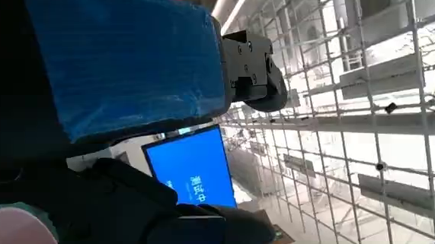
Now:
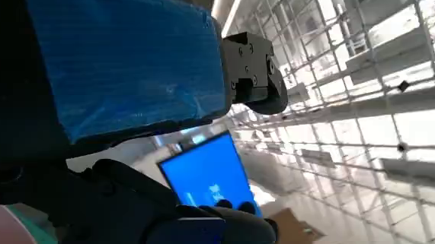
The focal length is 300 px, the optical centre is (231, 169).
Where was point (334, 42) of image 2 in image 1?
[331, 55]
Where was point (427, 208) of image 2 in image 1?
[395, 227]
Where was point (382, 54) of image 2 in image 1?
[375, 73]
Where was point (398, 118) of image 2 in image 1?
[380, 137]
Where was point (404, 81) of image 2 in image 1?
[392, 103]
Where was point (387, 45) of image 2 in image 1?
[381, 66]
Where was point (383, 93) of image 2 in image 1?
[371, 111]
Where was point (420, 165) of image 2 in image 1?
[394, 185]
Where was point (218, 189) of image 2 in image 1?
[200, 182]
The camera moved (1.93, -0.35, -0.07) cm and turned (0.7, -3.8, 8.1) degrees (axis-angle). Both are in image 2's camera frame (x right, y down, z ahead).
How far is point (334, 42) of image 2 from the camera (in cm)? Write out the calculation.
Match in image 1: (331, 55)
Lens distortion: small
Without the rotation = (331, 55) rotated by (-0.7, 3.8, -8.1) degrees = (336, 42)
Parallax in x = 336 - 334 = 2 px, too small to triangulate
Estimated depth ~ 354.8 cm
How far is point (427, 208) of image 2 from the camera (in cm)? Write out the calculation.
Match in image 1: (395, 227)
Lens distortion: small
Without the rotation = (395, 227) rotated by (-0.7, 3.8, -8.1) degrees = (429, 207)
Parallax in x = 429 - 427 = 2 px, too small to triangulate
Estimated depth ~ 334.8 cm
